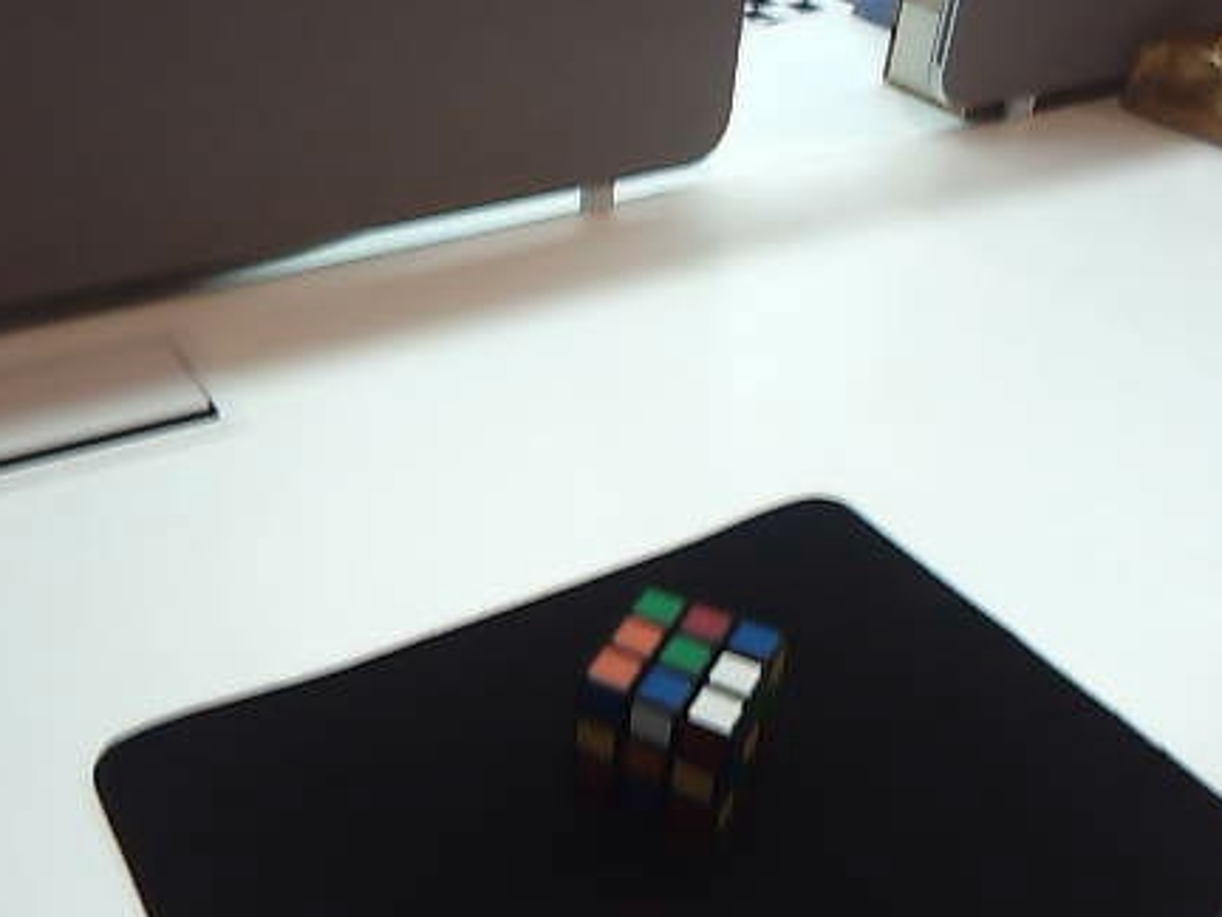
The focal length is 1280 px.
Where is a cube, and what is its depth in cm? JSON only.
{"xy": [677, 694], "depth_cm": 43.7}
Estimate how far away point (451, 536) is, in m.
0.600
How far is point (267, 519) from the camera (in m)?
0.605
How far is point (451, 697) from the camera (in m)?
0.513
